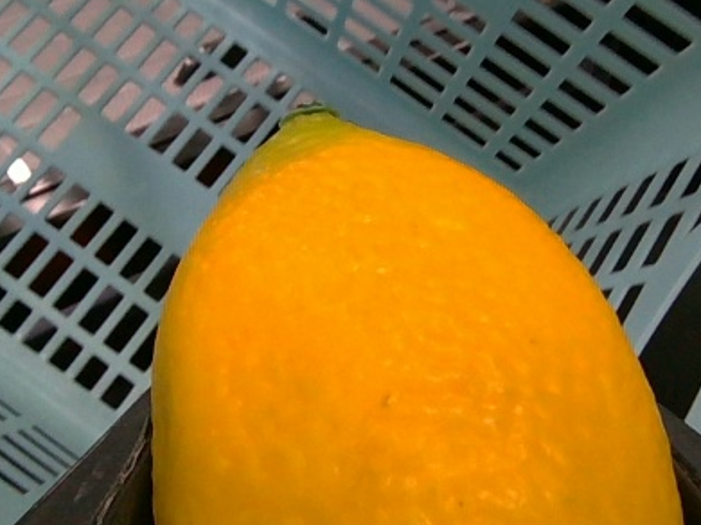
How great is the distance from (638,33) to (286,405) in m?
0.238

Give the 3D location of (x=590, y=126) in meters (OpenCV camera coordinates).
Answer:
(0.100, -0.057, 0.300)

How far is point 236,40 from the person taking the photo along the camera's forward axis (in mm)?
350

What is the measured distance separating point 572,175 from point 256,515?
0.930 feet

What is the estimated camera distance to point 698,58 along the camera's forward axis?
0.813ft

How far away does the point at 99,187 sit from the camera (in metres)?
0.332

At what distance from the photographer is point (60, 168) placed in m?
0.333

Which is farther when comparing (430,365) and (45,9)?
(45,9)

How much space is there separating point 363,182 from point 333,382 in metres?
0.023

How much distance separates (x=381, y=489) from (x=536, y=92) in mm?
269

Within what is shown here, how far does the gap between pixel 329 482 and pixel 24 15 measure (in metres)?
0.349

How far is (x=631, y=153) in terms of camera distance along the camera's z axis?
282mm

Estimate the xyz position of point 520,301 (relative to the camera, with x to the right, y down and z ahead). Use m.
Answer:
(0.017, 0.004, 0.072)

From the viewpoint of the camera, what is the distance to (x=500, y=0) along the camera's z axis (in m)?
0.268

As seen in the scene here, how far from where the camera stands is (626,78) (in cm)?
27.2

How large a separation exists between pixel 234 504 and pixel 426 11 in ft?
0.867

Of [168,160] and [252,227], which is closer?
[252,227]

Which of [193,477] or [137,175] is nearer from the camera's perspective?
[193,477]

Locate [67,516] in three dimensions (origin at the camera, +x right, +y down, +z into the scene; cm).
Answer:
(-2.8, 2.5, 6.9)

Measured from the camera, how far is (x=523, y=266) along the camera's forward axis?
7.5 centimetres

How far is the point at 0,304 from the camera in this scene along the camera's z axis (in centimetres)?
31.9
